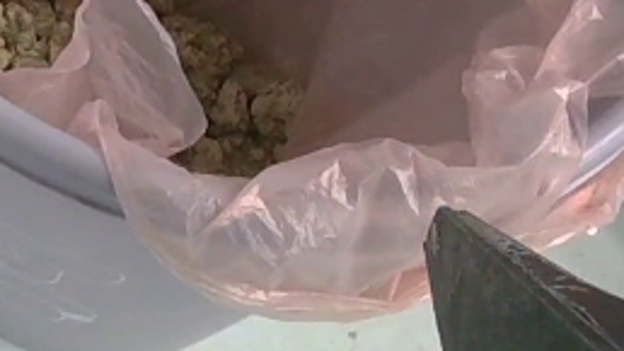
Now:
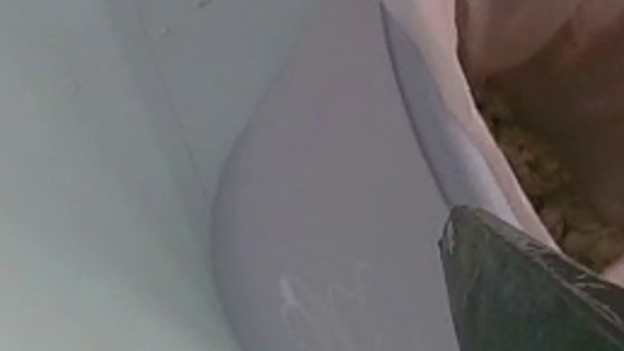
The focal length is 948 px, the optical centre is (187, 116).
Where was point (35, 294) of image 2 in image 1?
out of view
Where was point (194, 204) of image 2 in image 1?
out of view
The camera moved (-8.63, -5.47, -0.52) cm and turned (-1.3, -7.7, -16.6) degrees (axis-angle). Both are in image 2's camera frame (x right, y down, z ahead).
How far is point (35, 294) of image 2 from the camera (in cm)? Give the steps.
Same point in image 1: out of view, so can't triangulate
Estimated depth ≈ 42.1 cm
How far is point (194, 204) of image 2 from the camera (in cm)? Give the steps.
Same point in image 1: out of view, so can't triangulate
Estimated depth ≈ 45.2 cm
